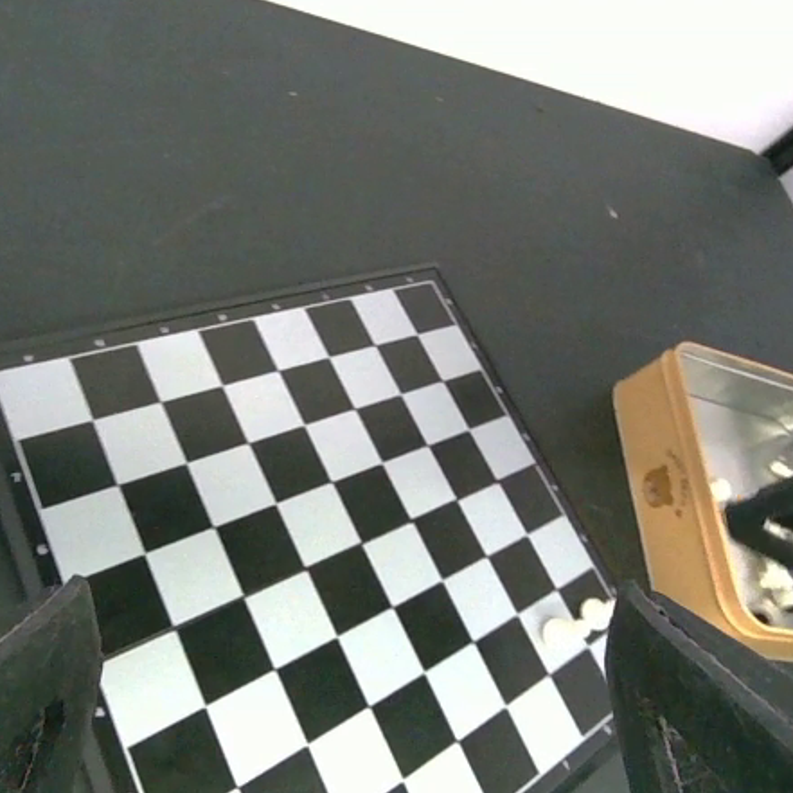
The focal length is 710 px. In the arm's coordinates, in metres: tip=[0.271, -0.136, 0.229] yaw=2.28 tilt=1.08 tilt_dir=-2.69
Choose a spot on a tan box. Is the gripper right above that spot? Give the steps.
Tan box: at (682, 425)
Where the gripper would land: (112, 752)
Gap right in the picture ≈ 0.291 m
Gap up in the picture ≈ 0.185 m
Picture right, in the arm's axes = (cos(yaw), sin(yaw)) = (cos(2.28), sin(2.28)) = (-0.651, 0.759)
Picture up, in the arm's axes = (-sin(yaw), cos(yaw)) = (-0.759, -0.651)
Move = gap right × picture right + gap up × picture up = 0.291 × (-0.651, 0.759) + 0.185 × (-0.759, -0.651) = (-0.330, 0.100) m
New position = tip + move = (0.271, -0.136) + (-0.330, 0.100) = (-0.059, -0.036) m
Length of the move = √((-0.330)² + 0.100²) = 0.345 m
Lined up (within 0.02 m)? 0.345 ≥ 0.02, so no
